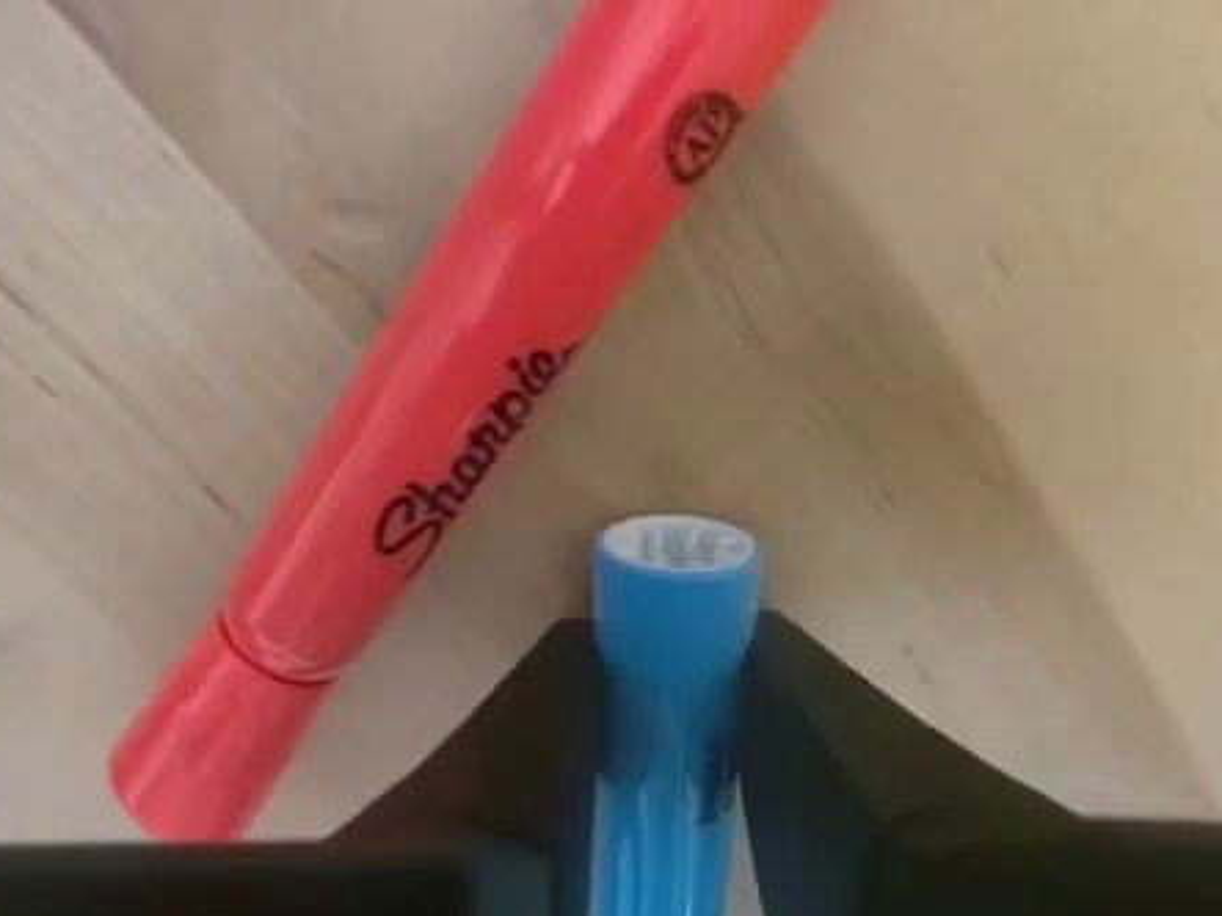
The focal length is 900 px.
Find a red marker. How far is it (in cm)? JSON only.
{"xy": [657, 73], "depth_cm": 7.5}
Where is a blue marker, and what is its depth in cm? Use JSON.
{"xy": [677, 564], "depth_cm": 9.6}
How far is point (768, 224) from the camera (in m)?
0.096
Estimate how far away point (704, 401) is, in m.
0.103
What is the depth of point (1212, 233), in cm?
9.7
